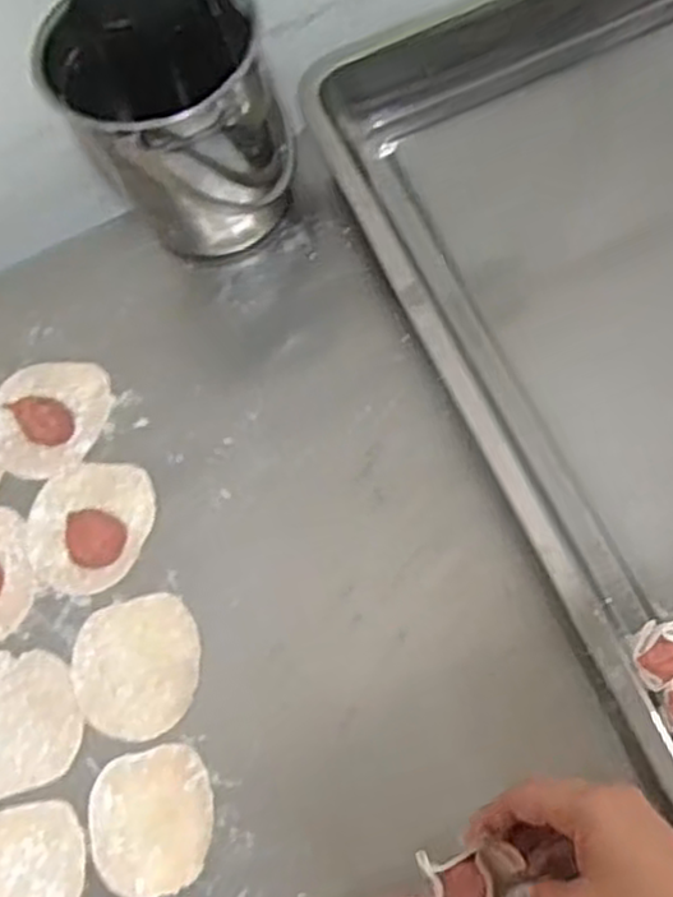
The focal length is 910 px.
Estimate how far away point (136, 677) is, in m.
0.532
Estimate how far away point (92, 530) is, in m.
0.555
